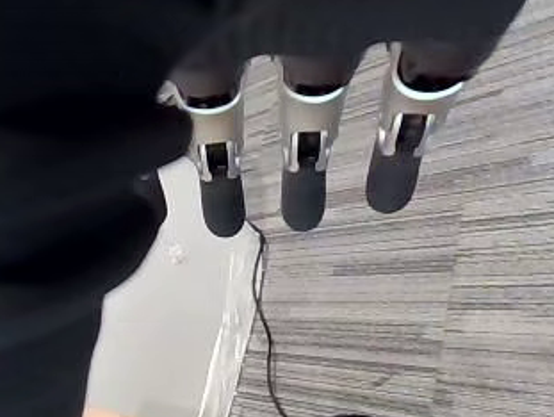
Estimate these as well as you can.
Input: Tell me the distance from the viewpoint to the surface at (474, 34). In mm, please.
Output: Its depth is about 84 millimetres.
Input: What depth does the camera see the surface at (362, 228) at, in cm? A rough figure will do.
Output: Its depth is about 87 centimetres.
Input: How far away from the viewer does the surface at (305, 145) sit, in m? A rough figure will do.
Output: 0.16 metres, roughly.
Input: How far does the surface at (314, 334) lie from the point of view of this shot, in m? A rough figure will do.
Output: About 0.83 metres.
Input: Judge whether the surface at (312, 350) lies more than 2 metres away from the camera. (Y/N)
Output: N
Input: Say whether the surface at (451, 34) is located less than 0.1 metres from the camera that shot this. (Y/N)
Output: Y
